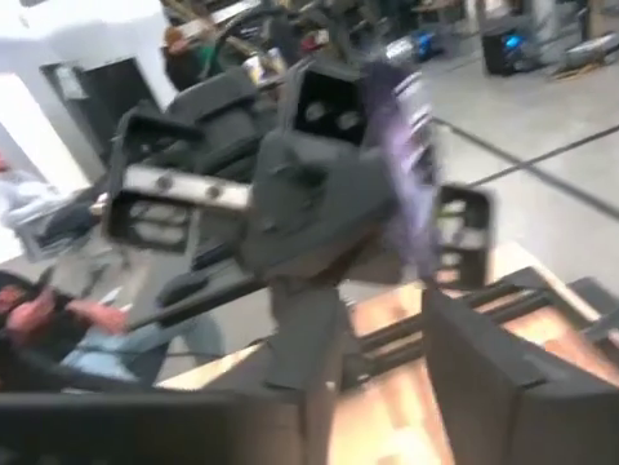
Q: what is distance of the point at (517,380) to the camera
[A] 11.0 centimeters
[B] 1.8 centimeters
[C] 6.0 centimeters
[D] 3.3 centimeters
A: [C]
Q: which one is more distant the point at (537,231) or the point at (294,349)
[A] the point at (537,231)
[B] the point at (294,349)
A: [A]
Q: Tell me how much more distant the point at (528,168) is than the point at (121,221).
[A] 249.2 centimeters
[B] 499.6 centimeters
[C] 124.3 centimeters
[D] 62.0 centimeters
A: [A]
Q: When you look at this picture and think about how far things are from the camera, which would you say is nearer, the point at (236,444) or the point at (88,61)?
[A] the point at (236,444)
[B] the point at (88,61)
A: [A]
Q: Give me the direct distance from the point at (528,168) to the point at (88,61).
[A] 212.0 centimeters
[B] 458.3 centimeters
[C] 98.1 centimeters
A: [B]
